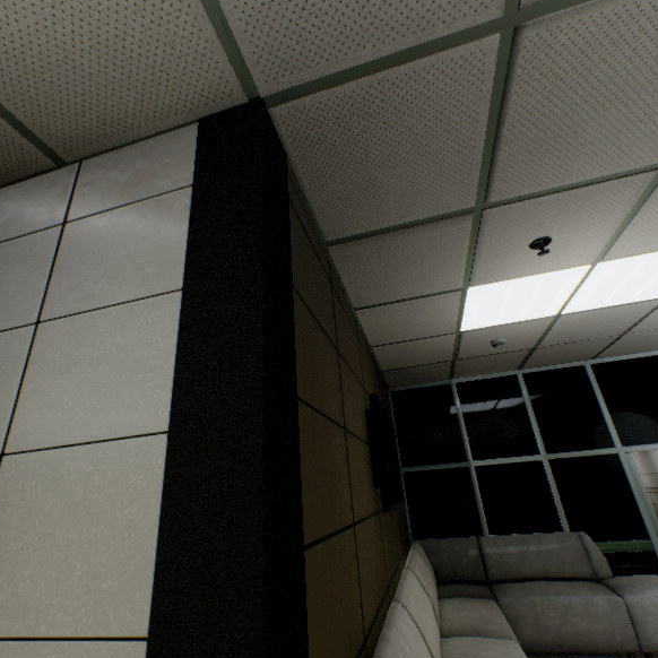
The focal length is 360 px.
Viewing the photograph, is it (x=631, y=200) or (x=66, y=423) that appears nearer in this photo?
(x=66, y=423)

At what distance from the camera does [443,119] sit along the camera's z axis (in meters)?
1.69

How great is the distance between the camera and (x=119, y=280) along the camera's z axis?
136 centimetres

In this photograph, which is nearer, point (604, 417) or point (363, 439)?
point (363, 439)

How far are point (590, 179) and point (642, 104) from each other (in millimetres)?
451

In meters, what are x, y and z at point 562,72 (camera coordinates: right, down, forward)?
(0.97, -1.07, 1.54)

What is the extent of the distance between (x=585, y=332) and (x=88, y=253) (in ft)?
16.2

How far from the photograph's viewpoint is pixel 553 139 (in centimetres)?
184

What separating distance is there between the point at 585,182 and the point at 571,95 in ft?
2.22

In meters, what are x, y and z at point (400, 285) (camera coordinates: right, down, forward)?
(0.59, -0.36, 3.00)

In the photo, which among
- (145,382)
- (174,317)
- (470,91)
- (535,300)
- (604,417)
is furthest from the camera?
(604,417)

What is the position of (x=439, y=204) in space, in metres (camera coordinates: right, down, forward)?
(0.66, -0.74, 2.18)

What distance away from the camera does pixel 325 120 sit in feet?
5.39

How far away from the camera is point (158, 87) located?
1.46 meters

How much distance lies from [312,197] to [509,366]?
4515 millimetres

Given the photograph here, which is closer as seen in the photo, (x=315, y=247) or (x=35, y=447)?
(x=35, y=447)

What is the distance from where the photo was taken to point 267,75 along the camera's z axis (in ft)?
4.76

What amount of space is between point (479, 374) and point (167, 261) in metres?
5.31

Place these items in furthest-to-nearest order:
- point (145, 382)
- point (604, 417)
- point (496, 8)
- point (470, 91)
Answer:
point (604, 417)
point (470, 91)
point (496, 8)
point (145, 382)

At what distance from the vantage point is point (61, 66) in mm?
1362

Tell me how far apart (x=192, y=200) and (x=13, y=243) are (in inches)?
37.2

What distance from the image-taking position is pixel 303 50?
1.38m

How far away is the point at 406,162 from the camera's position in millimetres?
1887
